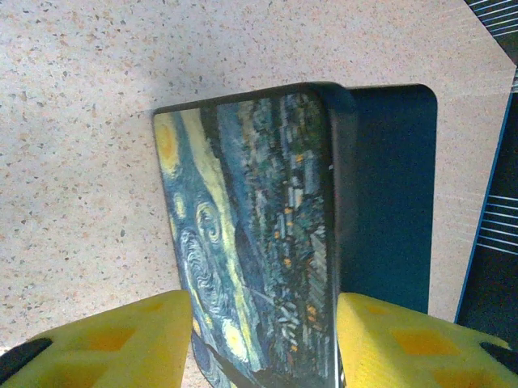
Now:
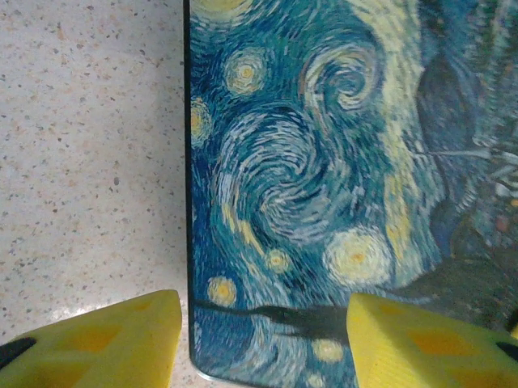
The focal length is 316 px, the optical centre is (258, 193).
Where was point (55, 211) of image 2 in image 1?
[66, 259]
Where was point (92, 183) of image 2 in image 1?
[102, 235]
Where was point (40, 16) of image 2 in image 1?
[80, 99]
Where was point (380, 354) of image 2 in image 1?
on the gripper
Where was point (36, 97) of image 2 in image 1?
[66, 162]
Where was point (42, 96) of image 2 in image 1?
[71, 161]
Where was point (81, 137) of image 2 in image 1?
[98, 196]
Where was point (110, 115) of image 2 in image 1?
[124, 178]
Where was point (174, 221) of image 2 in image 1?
[166, 266]
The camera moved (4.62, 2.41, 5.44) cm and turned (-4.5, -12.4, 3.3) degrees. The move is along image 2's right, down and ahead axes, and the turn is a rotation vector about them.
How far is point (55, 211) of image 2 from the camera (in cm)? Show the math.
Match in image 1: (66, 259)
Lens distortion: small
Corrected for the turn = (66, 259) rotated by (4.5, 12.4, -3.3) degrees = (155, 236)
Disparity in x = 155 − 55 = 100 px
Pixels from centre = 155 − 258 = -103 px
Depth = (focal length × move right − pixels from centre × move ahead) ÷ disparity = (316 × 4.62 − (-103) × 5.44) ÷ 100 = (1459.92 − (-560.32)) ÷ 100 = 2020.24 ÷ 100 = 20.2 cm
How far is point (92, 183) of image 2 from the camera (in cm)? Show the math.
Match in image 1: (102, 235)
Lens distortion: small
Corrected for the turn = (102, 235) rotated by (4.5, 12.4, -3.3) degrees = (182, 214)
Disparity in x = 182 − 92 = 90 px
Pixels from centre = 182 − 258 = -76 px
Depth = (focal length × move right − pixels from centre × move ahead) ÷ disparity = (316 × 4.62 − (-76) × 5.44) ÷ 90 = (1459.92 − (-413.44)) ÷ 90 = 1873.36 ÷ 90 = 20.8 cm
